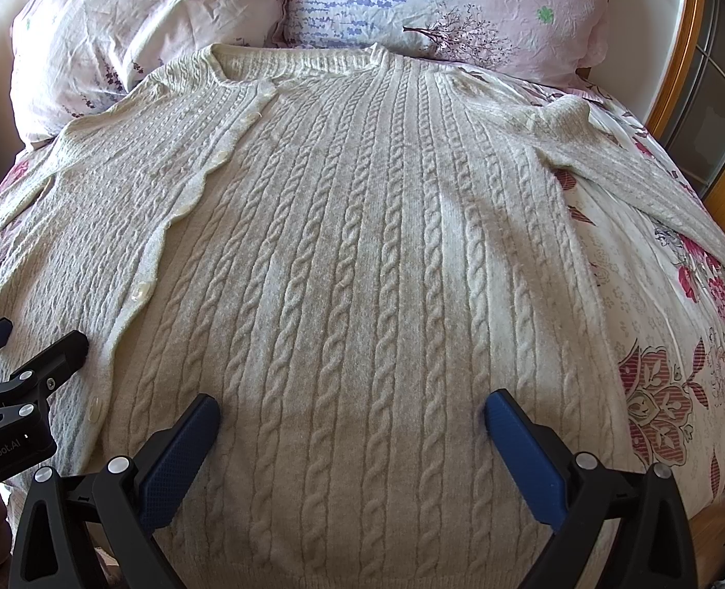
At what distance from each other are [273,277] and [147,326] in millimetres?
61

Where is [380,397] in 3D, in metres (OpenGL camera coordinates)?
(0.007, -0.036, -0.106)

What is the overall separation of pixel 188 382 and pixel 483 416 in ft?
0.361

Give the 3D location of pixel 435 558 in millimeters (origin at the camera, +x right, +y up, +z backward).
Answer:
(25, -86, -75)

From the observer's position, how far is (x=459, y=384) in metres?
0.109

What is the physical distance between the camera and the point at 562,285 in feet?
0.433

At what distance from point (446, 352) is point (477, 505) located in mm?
59

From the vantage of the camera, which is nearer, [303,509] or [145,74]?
[303,509]

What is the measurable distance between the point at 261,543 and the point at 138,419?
6.5cm

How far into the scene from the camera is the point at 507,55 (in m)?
0.277

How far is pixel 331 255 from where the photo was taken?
0.139 m

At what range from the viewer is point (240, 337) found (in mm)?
116

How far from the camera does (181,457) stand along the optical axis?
7.2 cm

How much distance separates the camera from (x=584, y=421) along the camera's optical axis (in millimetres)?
95

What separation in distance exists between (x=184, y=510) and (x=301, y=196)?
0.154 metres

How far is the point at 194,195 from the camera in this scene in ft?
0.517

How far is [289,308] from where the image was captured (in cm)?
12.4

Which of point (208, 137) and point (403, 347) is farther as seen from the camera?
point (208, 137)

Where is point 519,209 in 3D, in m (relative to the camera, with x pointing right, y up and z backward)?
(0.087, 0.047, -0.156)

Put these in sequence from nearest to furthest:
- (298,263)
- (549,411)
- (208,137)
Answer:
(549,411), (298,263), (208,137)

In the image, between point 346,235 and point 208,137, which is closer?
point 346,235

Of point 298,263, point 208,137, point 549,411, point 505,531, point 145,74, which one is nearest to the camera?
point 505,531

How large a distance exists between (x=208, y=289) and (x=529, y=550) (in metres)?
0.166
